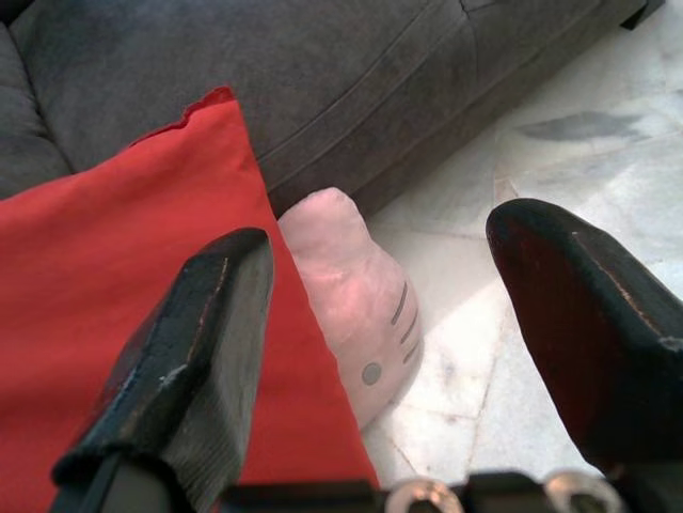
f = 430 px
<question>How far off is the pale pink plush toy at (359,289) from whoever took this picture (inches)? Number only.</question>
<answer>21.7</answer>
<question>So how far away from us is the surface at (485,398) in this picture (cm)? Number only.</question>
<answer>65.8</answer>
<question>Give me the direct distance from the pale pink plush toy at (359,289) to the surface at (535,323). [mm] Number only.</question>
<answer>468</answer>
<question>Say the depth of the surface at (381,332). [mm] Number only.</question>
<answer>578</answer>
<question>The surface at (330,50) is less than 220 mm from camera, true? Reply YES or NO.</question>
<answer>NO</answer>
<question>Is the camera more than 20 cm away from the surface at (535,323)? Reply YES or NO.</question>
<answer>NO</answer>
